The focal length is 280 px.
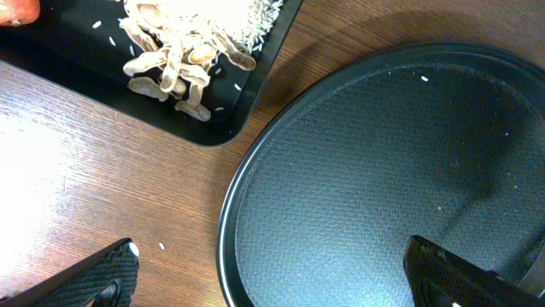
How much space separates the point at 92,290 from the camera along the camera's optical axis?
0.237 ft

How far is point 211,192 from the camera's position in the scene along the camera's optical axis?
247 mm

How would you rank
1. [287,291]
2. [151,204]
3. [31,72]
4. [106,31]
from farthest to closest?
[287,291]
[151,204]
[106,31]
[31,72]

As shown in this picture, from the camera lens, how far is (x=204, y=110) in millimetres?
212

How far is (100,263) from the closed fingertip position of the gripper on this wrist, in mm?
51

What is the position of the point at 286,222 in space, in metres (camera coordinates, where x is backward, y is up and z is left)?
(-0.259, -0.063, -0.013)

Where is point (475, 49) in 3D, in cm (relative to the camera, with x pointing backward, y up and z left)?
(-21.3, 8.2, -15.7)

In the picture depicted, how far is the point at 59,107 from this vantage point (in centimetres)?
21.3

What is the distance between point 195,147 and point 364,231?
178mm

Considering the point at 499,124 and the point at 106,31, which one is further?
the point at 499,124

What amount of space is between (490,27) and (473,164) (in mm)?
118

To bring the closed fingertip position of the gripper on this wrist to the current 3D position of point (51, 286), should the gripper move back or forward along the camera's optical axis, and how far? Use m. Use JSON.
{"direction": "back", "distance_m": 0.033}

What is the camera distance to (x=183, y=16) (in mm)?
186

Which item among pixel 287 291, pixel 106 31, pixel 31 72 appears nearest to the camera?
pixel 31 72

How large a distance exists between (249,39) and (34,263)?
27.8 centimetres

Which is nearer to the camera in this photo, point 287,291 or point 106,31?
point 106,31

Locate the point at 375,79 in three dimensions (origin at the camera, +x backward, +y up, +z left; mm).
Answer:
(-224, 61, -83)

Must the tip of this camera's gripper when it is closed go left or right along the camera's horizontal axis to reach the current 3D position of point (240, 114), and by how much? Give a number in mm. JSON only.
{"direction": "left", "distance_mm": 22}

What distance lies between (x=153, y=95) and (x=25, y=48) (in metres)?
0.084

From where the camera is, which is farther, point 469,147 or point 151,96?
point 469,147

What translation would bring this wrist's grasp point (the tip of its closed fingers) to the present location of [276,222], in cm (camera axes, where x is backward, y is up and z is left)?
(-16.2, -2.9, -0.4)

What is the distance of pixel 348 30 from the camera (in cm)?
21.4

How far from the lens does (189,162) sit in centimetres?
23.6

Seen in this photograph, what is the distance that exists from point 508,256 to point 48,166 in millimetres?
459

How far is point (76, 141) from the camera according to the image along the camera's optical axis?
0.222 meters

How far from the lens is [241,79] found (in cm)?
21.1

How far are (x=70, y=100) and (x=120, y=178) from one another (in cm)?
7.2
